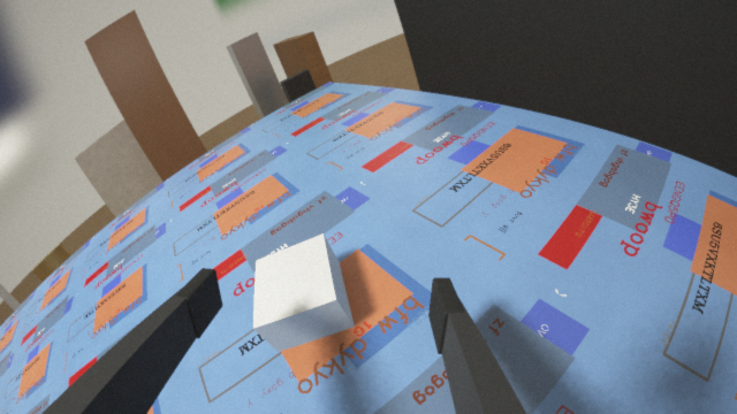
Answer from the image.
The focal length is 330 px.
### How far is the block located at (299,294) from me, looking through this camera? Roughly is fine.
17 centimeters

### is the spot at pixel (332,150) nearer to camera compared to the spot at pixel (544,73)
Yes

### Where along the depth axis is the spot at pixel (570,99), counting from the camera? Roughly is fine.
46 centimeters

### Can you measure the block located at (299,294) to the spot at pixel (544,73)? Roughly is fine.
53 centimeters

